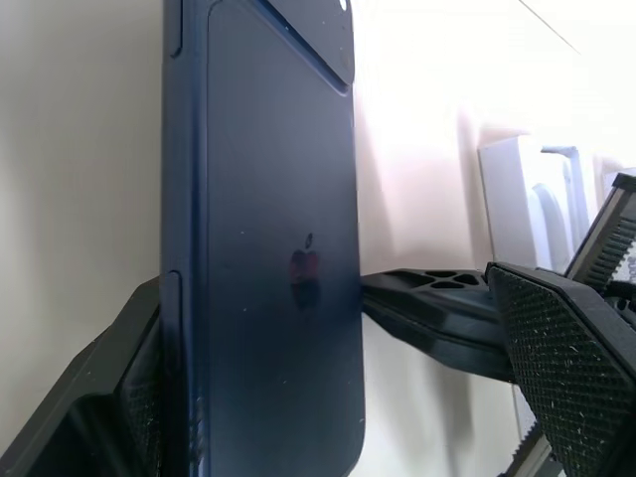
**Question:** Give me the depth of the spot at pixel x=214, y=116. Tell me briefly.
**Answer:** Roughly 0.077 metres.

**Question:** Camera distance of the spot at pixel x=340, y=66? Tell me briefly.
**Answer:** Maybe 0.133 metres.

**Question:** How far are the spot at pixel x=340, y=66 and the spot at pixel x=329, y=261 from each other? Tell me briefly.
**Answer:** My estimate is 0.068 metres.

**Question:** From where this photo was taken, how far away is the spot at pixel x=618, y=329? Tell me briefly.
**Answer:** It's about 0.064 metres away.

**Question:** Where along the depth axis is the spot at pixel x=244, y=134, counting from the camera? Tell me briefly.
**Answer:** Estimated at 0.086 metres.

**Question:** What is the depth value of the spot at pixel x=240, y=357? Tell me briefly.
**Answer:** It's about 0.081 metres away.

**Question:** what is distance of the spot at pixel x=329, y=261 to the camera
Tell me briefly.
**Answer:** 0.118 metres.

